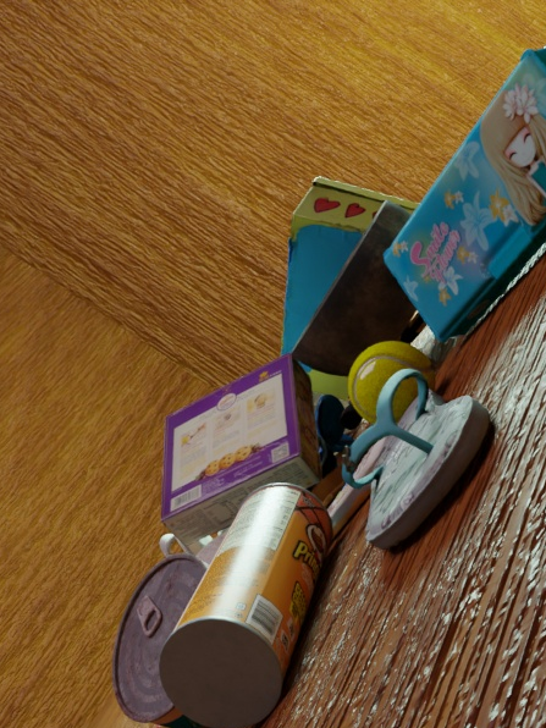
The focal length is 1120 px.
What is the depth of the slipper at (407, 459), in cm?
68.4
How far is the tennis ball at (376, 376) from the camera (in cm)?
83.9
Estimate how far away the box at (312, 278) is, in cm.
116.7
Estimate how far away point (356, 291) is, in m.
0.961
